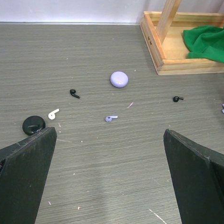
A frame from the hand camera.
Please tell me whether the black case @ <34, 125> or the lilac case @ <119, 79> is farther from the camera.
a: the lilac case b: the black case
a
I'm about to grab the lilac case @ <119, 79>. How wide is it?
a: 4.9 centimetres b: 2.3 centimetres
a
